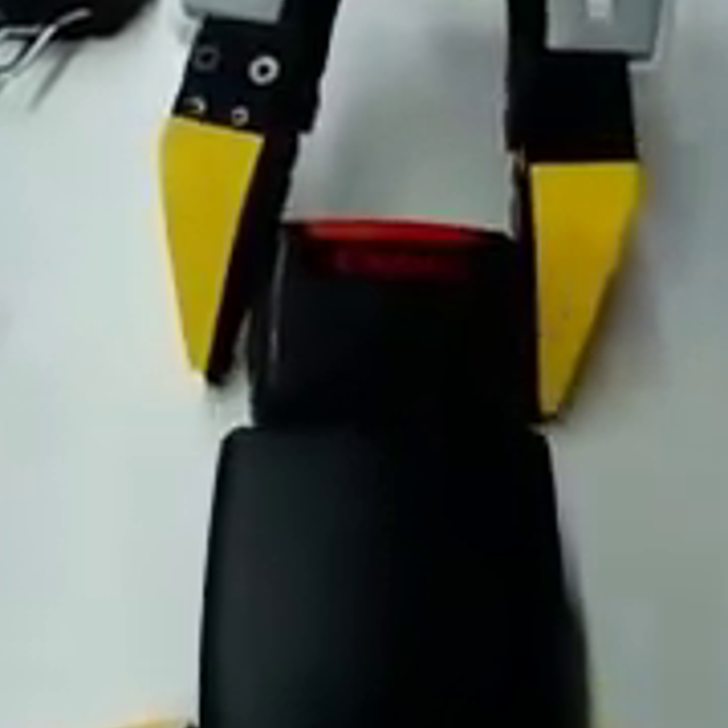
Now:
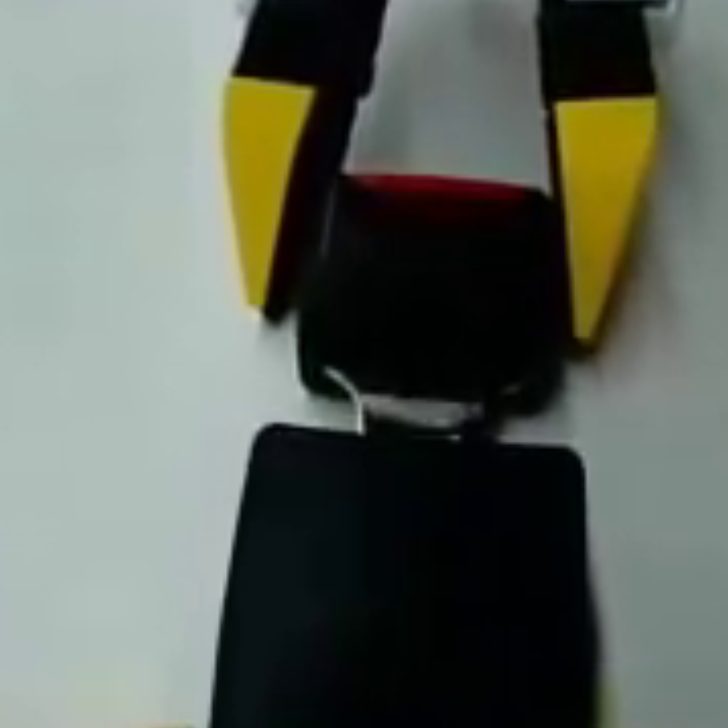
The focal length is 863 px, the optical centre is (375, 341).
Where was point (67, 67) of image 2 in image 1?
out of view
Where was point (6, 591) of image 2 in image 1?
out of view
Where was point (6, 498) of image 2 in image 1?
out of view
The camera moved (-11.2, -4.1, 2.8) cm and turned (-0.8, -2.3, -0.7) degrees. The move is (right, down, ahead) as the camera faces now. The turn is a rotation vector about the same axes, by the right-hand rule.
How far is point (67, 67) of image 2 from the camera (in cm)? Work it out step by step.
Match in image 1: out of view, so can't triangulate
Estimated depth ≈ 25.7 cm
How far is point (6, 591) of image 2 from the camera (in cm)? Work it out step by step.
Match in image 1: out of view, so can't triangulate
Estimated depth ≈ 14.4 cm
